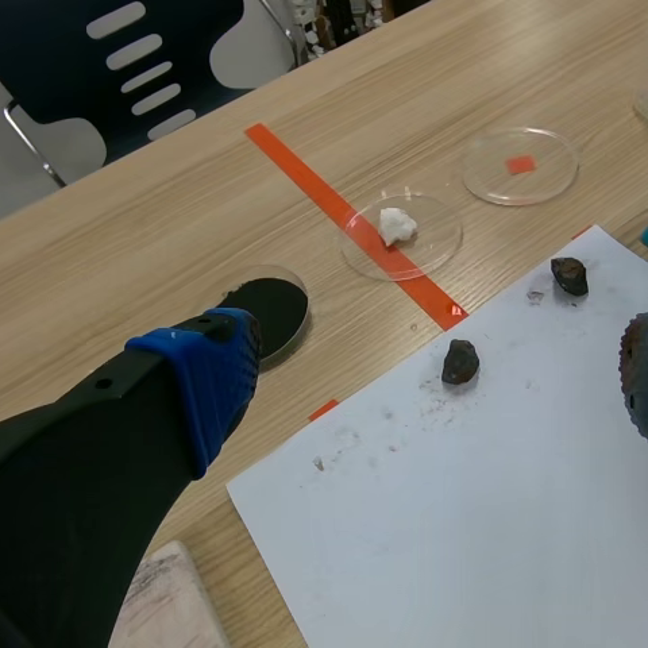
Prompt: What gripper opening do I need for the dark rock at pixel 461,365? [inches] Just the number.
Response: 0.8

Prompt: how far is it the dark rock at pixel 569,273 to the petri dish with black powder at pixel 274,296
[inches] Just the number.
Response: 7.8

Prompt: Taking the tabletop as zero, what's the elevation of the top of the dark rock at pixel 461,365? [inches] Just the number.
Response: 0.7

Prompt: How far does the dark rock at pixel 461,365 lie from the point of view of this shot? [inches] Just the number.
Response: 12.1

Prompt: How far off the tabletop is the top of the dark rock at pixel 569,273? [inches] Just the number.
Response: 0.8

